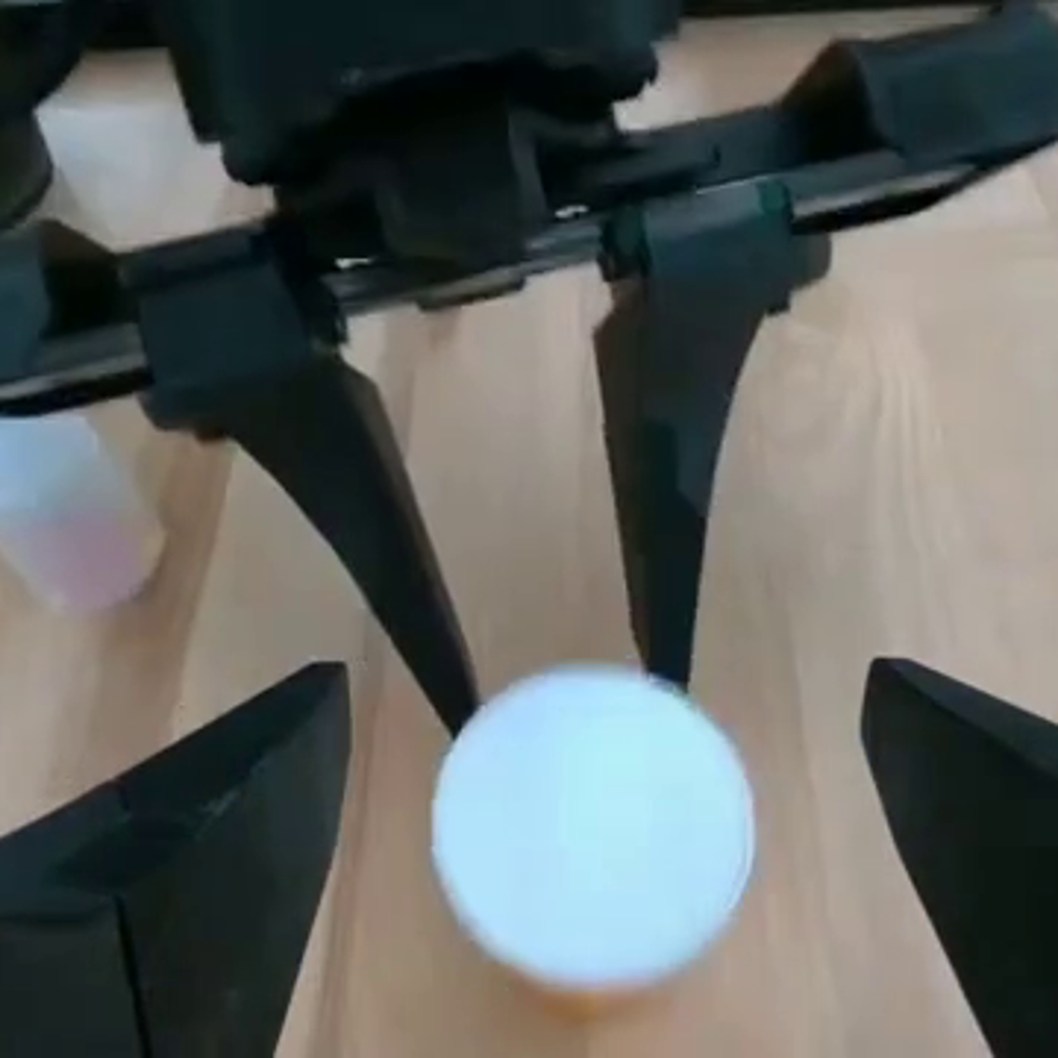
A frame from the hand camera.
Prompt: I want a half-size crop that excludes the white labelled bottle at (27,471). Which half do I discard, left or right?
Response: left

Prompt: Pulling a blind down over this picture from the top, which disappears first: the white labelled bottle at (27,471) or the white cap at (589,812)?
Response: the white labelled bottle

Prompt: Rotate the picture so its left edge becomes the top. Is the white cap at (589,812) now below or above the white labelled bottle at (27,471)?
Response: below

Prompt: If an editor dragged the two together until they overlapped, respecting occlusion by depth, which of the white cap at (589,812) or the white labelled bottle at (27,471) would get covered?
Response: the white labelled bottle

